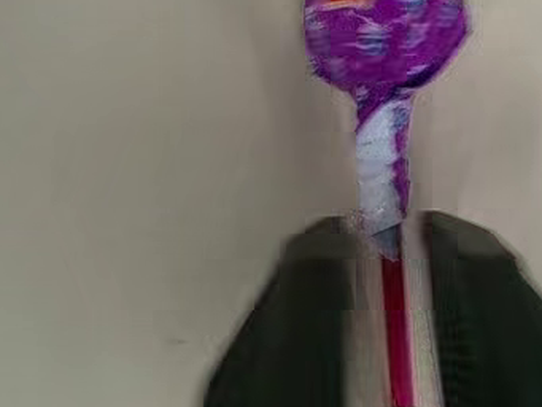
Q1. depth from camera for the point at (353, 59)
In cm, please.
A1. 9 centimetres

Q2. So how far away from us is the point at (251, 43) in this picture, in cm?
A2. 10 centimetres

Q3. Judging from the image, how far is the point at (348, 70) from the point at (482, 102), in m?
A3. 0.03 metres

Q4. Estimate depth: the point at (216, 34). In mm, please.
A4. 103 millimetres

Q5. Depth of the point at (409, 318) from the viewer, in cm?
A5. 10 centimetres

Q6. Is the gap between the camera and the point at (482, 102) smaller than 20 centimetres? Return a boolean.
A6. true

